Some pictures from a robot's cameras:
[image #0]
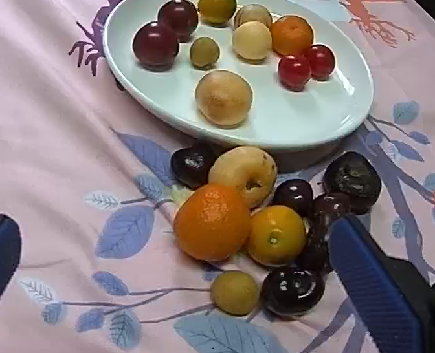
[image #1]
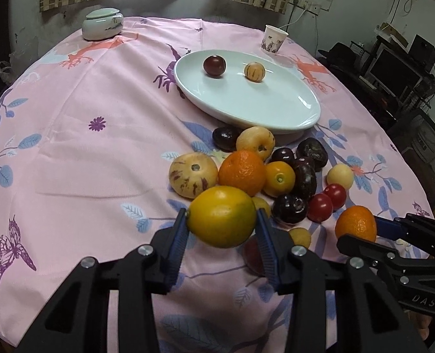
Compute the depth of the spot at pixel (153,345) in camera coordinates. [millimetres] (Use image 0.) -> 205 mm
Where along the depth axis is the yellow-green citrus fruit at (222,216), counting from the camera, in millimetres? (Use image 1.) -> 102 mm
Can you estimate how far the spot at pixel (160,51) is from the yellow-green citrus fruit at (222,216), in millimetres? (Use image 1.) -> 433 mm
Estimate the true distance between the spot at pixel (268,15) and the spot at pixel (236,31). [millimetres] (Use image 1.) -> 661 mm
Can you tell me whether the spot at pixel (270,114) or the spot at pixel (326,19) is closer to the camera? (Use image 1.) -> The spot at pixel (270,114)
